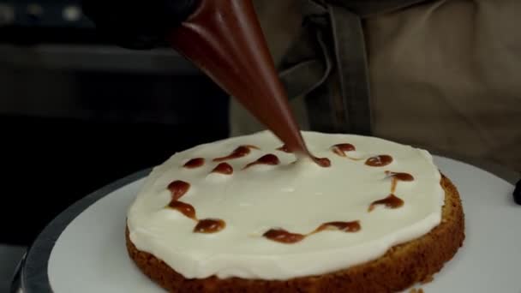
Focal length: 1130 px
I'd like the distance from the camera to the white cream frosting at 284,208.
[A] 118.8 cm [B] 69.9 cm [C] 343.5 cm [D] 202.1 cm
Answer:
[B] 69.9 cm
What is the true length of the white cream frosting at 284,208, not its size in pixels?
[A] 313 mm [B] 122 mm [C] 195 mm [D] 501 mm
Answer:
[C] 195 mm
